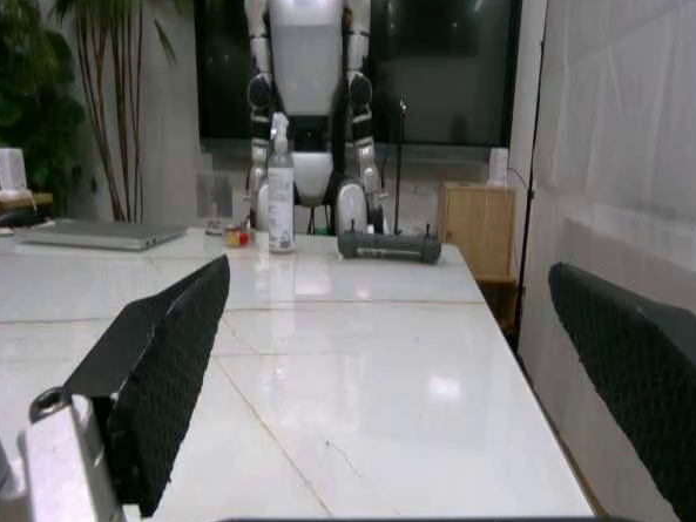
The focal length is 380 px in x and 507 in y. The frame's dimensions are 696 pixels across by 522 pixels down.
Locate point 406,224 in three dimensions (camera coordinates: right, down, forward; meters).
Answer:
(0.381, -0.177, 2.464)

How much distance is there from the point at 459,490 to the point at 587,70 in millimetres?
1560

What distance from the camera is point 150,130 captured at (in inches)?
107.80

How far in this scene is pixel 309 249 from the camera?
860 millimetres

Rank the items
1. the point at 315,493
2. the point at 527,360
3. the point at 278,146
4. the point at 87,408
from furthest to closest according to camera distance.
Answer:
the point at 527,360, the point at 278,146, the point at 315,493, the point at 87,408

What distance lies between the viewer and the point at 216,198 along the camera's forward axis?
2241 millimetres

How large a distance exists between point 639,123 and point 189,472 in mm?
1339

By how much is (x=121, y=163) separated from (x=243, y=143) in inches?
37.63

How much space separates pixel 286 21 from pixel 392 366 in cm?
86.5

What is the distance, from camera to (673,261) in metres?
0.953

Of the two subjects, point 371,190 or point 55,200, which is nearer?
point 371,190

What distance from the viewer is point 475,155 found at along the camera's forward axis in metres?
2.276

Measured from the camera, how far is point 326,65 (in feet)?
3.441

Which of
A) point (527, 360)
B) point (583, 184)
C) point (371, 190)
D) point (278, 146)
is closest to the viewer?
point (278, 146)

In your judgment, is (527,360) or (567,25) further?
(527,360)

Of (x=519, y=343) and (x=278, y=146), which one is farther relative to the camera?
(x=519, y=343)

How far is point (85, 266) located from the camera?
0.695 meters

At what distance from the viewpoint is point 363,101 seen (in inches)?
43.15

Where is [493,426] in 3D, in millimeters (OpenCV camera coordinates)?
(126, 107, 325)

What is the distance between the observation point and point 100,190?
2901mm

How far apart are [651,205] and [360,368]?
3.463ft

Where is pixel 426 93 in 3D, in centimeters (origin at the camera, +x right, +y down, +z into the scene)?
(46.8, -74.7, 225.4)

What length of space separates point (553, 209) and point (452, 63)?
0.903 meters
